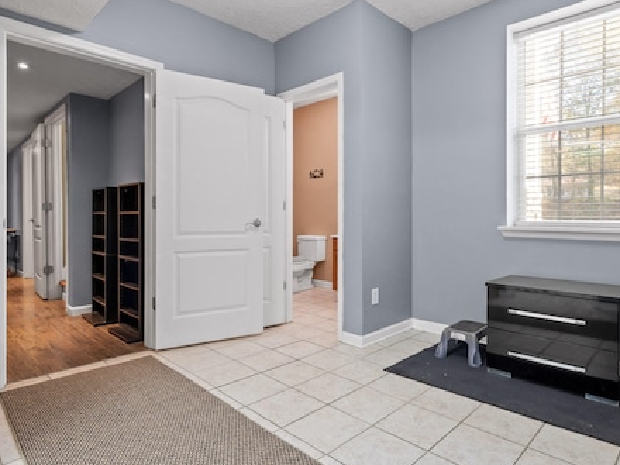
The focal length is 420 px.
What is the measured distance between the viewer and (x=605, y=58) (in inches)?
98.7

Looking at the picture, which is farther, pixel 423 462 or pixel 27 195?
pixel 27 195

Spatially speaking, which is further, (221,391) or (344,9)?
(344,9)

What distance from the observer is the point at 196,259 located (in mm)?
3318

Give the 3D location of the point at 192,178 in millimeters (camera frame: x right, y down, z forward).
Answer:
(-880, -420, 3285)

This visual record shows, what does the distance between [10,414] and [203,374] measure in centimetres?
95

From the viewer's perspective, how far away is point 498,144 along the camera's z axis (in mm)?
3009

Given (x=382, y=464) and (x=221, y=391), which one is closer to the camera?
(x=382, y=464)

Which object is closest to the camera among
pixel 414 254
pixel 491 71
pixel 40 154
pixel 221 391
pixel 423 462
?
pixel 423 462

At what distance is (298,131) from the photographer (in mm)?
6550

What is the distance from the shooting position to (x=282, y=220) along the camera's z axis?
3.87m

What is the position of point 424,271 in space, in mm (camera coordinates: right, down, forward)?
(1013, 335, 3555)

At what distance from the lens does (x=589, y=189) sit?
260 cm

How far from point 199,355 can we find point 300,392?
101 centimetres

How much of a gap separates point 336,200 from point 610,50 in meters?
3.82

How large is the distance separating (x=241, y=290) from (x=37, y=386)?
4.59 feet

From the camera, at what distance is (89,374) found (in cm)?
286

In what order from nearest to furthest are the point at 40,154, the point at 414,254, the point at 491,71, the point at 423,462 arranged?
the point at 423,462, the point at 491,71, the point at 414,254, the point at 40,154

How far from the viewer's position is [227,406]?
2294 mm

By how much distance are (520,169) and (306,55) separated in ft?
6.68

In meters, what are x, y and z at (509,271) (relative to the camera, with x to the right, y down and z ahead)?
(1.50, 0.29, 2.98)

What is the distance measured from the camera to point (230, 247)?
11.3 feet

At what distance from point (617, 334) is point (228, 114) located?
3030 millimetres
